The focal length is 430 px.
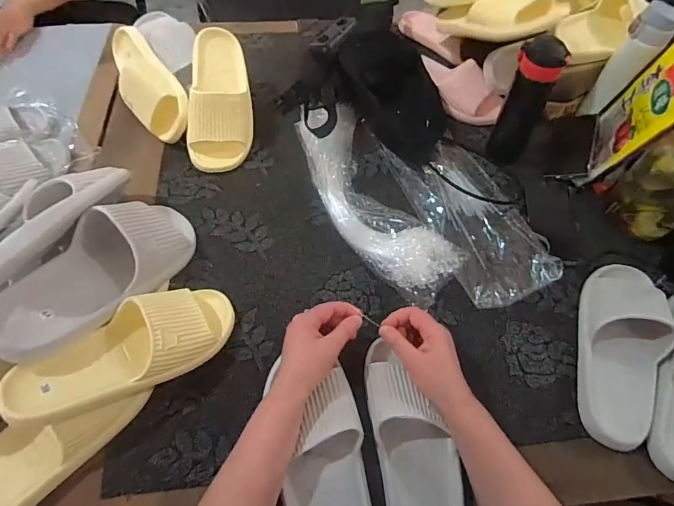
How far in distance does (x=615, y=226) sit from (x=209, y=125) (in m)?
0.694

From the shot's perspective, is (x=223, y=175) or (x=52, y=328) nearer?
(x=52, y=328)

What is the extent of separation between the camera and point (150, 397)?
55.4 centimetres

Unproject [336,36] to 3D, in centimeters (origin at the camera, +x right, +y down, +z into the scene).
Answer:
(0.1, -37.3, 72.4)

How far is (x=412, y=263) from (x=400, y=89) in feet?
1.129

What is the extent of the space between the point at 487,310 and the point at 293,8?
4.503 feet

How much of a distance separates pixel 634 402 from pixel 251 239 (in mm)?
575

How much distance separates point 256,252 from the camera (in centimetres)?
67.2

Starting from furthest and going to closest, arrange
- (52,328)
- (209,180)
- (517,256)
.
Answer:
(209,180) → (517,256) → (52,328)

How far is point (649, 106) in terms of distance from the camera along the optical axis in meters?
0.617

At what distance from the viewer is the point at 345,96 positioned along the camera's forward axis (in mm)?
753

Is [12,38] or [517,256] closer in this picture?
[517,256]

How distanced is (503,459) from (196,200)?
0.573 meters

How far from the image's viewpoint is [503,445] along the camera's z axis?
45.6 centimetres

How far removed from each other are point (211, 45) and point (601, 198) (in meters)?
0.715

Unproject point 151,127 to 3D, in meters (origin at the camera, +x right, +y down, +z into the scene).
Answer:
(-0.317, -0.218, 0.754)

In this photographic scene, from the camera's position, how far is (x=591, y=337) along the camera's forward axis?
56.2 cm

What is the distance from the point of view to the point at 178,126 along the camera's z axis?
731 millimetres

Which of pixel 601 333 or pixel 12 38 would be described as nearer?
pixel 601 333

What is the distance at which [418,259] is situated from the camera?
0.608 metres

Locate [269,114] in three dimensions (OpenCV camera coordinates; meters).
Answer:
(-0.126, -0.265, 0.812)

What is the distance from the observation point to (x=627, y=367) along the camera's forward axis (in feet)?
1.746

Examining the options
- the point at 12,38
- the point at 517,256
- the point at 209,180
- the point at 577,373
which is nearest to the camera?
the point at 577,373
